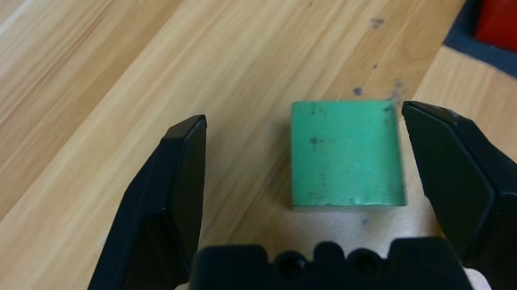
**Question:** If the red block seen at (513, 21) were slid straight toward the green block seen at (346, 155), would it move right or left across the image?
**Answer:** Left

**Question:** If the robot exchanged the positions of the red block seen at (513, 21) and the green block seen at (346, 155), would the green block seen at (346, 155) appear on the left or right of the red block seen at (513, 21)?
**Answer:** Right

